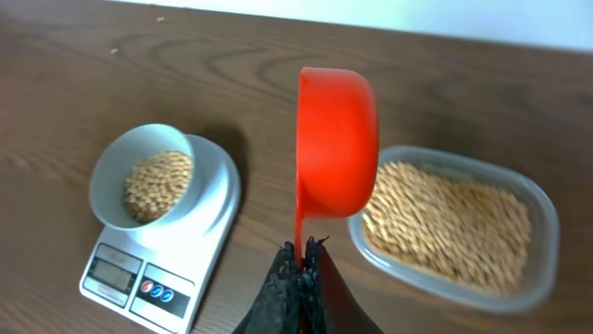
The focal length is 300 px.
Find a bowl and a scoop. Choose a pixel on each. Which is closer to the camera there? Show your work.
Bowl: pixel (446, 165), depth ≈ 28.0 cm
Scoop: pixel (338, 120), depth ≈ 9.5 cm
Comparison: 9.5 < 28.0
Answer: scoop
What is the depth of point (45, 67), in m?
0.542
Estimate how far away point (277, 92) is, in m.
0.425
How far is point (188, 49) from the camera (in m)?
0.490
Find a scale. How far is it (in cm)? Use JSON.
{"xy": [151, 263], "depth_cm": 34.0}
